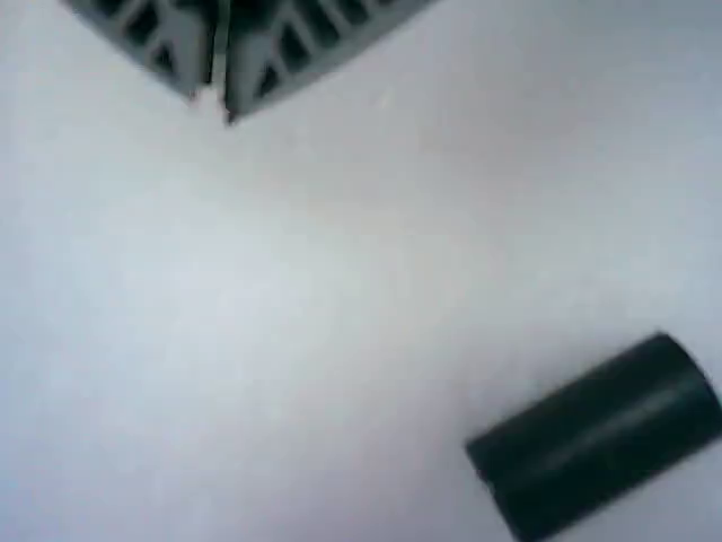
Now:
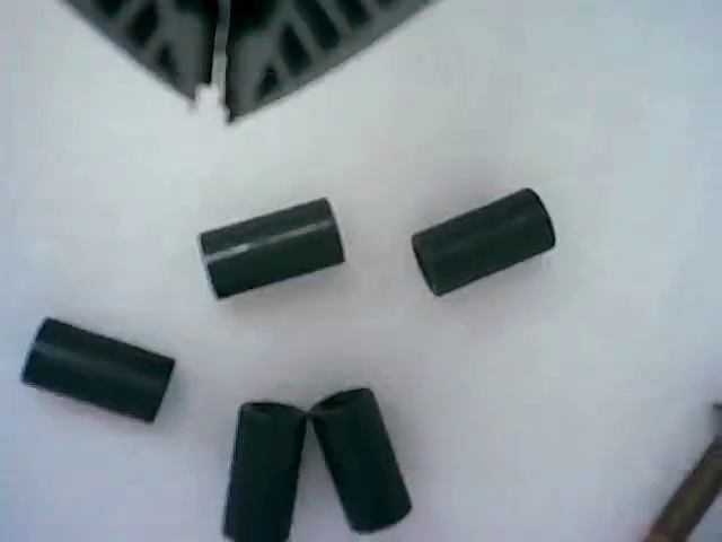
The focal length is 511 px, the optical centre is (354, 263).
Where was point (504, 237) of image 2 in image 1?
moved
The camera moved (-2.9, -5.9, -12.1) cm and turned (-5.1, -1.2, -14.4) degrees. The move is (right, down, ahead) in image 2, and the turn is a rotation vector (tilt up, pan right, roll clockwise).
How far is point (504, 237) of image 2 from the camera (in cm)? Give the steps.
Same point in image 1: it moved, so can't triangulate
Depth by eye ≈ 27.5 cm
